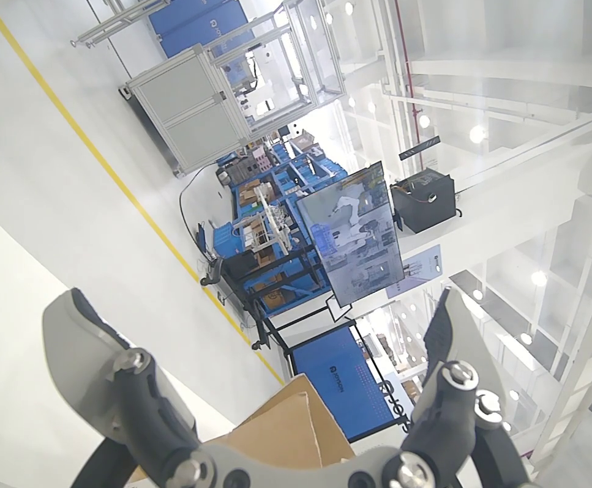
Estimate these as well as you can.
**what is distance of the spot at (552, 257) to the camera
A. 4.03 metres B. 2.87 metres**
A

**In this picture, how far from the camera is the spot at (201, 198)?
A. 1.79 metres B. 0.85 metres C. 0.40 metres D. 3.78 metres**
D

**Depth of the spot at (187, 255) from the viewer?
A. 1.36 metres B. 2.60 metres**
B

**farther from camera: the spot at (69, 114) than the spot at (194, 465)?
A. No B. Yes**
B

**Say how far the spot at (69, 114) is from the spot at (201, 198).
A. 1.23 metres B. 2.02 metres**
B

